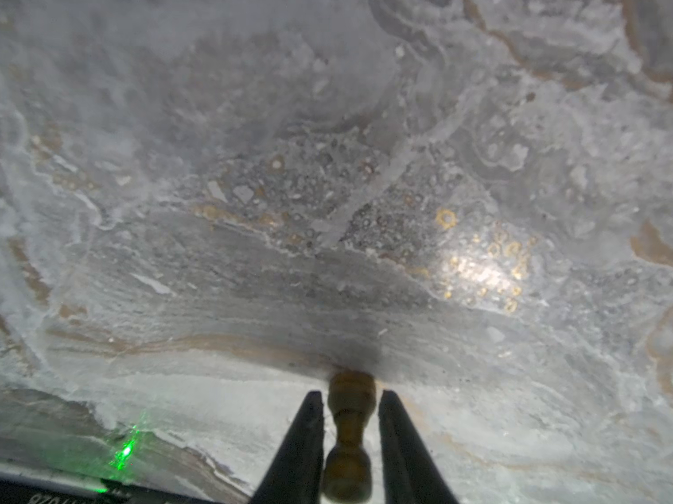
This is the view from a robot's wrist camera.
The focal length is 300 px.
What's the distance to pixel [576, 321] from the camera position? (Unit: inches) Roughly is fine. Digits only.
3
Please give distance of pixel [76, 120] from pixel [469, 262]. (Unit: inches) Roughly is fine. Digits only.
4
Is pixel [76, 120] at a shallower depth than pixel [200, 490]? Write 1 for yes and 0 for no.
1
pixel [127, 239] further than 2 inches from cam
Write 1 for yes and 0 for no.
1
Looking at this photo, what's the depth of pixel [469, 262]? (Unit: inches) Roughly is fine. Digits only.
3
